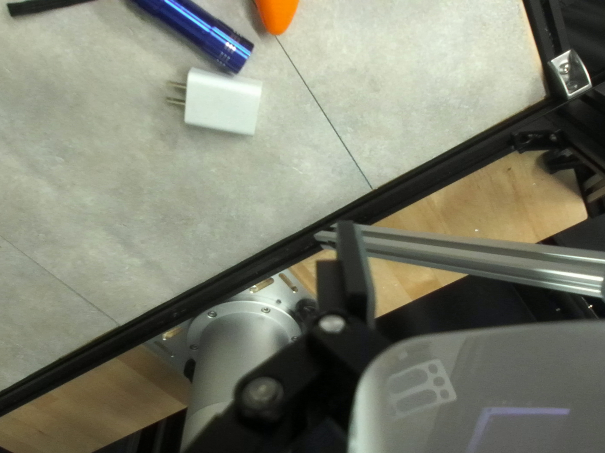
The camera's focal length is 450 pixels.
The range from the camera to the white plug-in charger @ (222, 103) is 35 cm.
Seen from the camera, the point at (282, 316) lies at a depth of 50 cm.
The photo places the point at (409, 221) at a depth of 43 cm.
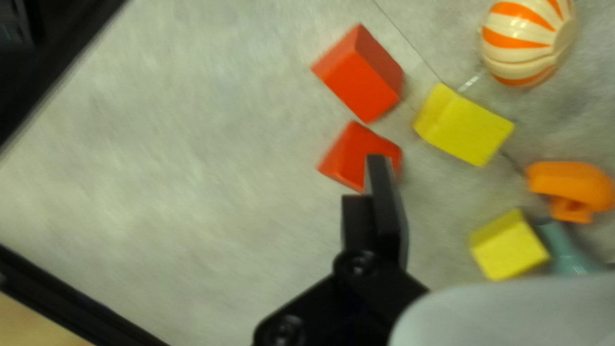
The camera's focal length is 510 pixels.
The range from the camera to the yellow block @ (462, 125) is 29 cm.
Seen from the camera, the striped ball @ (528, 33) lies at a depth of 25 cm.
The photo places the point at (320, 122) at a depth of 32 cm.
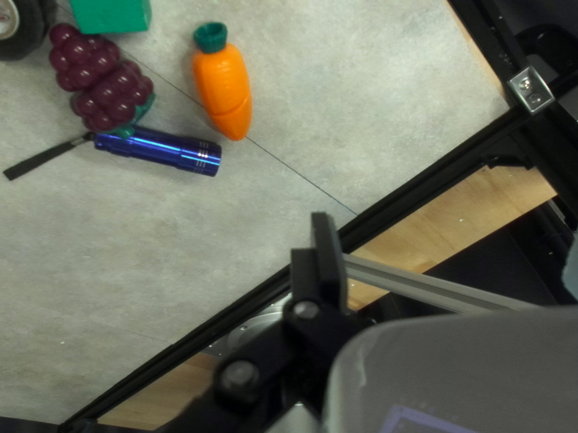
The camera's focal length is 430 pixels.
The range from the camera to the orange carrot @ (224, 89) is 27 cm.
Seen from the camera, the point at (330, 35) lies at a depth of 29 cm.
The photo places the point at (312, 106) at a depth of 33 cm.
